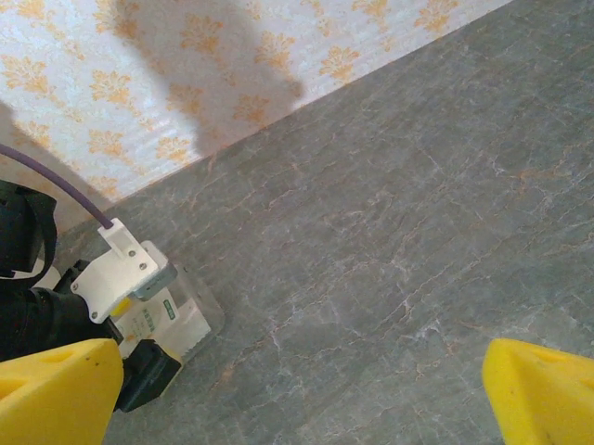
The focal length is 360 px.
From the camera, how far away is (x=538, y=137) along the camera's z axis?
0.37m

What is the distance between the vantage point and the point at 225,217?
495 mm

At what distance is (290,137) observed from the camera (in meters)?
0.53

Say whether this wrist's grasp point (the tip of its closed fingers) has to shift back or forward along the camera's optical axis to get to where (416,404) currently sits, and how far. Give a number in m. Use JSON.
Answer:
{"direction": "forward", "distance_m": 0.200}

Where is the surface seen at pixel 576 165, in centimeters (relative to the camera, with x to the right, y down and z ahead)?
(26.1, -5.1, 34.0)

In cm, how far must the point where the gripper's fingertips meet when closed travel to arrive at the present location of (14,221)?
25.3

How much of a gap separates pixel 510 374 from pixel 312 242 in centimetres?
33.6

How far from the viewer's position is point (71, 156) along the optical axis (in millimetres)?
546

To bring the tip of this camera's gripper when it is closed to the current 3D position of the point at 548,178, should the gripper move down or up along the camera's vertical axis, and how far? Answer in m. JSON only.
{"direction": "up", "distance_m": 0.075}

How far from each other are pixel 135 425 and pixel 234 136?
0.41 metres

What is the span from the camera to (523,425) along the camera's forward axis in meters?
0.08

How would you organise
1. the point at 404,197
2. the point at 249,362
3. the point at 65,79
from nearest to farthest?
the point at 249,362 → the point at 404,197 → the point at 65,79

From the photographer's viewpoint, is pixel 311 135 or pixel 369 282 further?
pixel 311 135

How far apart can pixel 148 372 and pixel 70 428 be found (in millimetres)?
266

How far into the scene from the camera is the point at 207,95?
1.679 ft

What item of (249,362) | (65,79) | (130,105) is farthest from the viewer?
(130,105)

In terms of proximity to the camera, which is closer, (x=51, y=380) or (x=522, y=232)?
(x=51, y=380)

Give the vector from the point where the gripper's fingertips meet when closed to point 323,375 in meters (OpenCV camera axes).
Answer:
(0.021, 0.109, 0.242)

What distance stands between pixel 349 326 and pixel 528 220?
194 mm

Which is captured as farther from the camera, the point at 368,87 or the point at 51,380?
the point at 368,87

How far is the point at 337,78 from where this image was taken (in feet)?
1.74

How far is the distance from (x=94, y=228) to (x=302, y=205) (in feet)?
1.27

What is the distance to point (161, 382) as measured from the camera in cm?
32.8

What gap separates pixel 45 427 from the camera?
0.222ft

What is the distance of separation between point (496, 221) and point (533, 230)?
3.1cm

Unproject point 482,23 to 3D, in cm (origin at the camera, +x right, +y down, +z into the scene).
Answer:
(24.7, -26.6, 48.8)

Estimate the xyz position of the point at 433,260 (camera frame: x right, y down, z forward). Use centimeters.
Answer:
(12.8, 4.0, 34.8)
